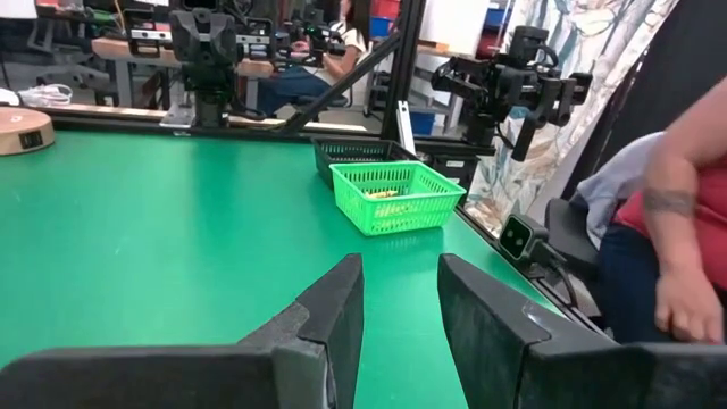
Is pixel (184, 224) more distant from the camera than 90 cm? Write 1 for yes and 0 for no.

0

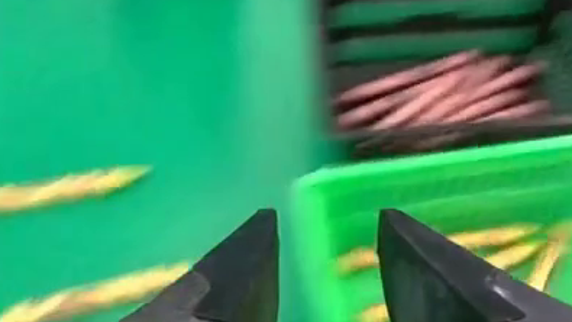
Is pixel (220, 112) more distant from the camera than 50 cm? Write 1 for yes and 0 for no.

0

